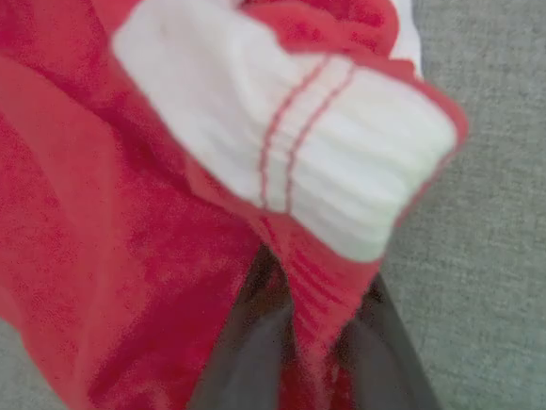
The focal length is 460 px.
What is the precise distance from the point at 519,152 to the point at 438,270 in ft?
0.103

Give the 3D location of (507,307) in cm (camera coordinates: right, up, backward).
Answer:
(5.0, -2.2, -9.6)

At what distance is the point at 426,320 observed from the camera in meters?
0.101

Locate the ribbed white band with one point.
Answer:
[305, 151]

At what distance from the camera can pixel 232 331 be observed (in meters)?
0.073

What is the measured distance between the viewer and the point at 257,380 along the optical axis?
0.217 feet

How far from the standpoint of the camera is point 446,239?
101mm

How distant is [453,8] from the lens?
0.107 meters

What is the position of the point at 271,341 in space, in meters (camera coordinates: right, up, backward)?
(0.000, -0.021, -0.072)

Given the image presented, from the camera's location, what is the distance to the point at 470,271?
99 millimetres

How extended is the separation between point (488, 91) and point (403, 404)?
7.3cm

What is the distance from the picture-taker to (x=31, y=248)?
13.0 centimetres

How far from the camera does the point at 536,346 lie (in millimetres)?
93

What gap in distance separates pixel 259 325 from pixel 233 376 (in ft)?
0.035

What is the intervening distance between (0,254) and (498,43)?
0.144 metres
